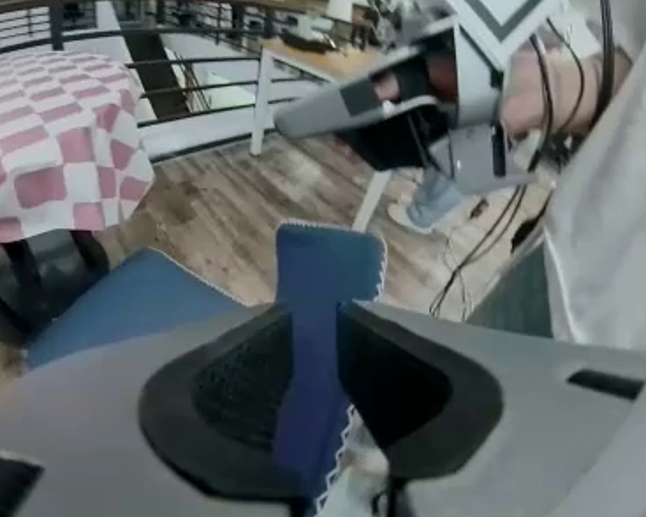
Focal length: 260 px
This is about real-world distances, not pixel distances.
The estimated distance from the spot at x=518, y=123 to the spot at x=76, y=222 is 61 centimetres.
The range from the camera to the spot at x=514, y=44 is 9 centimetres.
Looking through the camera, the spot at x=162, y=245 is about 108 centimetres away.
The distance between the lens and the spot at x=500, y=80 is 11 centimetres.
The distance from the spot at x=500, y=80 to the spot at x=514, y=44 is 2 centimetres.
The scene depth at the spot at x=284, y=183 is 157 centimetres.
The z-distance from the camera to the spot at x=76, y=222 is 37 centimetres.
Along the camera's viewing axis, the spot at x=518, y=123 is 14 centimetres out.
